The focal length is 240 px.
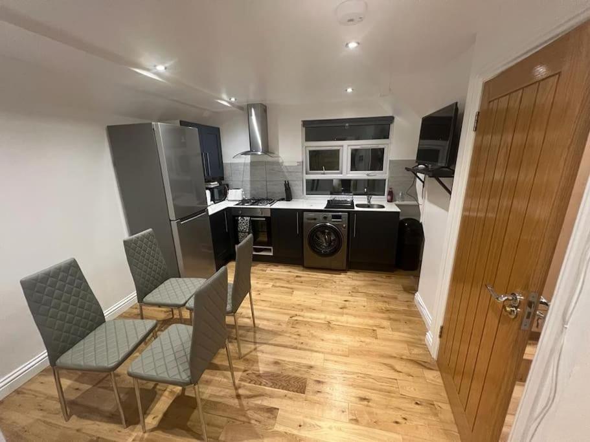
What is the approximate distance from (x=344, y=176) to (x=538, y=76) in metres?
2.79

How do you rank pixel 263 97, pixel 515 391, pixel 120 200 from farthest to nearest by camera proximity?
1. pixel 263 97
2. pixel 120 200
3. pixel 515 391

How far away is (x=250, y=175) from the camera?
390 centimetres

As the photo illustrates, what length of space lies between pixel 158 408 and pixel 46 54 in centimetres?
245

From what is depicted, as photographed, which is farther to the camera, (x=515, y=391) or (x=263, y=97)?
(x=263, y=97)

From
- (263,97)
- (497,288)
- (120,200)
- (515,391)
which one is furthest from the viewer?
(263,97)

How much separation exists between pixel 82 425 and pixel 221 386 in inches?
32.9

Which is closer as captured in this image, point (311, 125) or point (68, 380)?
point (68, 380)

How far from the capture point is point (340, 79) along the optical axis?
7.75 feet

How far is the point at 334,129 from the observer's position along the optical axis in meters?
3.55

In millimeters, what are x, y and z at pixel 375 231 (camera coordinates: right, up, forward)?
(1059, -136, 3092)

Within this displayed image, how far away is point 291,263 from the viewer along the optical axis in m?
3.58

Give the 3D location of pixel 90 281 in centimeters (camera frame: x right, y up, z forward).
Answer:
(-197, -59, 229)

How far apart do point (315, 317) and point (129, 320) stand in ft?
5.24

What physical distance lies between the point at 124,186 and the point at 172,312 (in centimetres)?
143

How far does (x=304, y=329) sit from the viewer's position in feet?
7.41

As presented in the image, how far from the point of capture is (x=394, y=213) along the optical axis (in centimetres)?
300

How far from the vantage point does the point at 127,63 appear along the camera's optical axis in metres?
1.81

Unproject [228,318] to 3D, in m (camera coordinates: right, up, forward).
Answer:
(-0.70, -1.03, 2.52)

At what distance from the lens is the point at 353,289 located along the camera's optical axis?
2.89 meters

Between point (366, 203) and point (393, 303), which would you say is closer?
point (393, 303)

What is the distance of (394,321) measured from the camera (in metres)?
2.32

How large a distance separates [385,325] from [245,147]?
3.20 meters
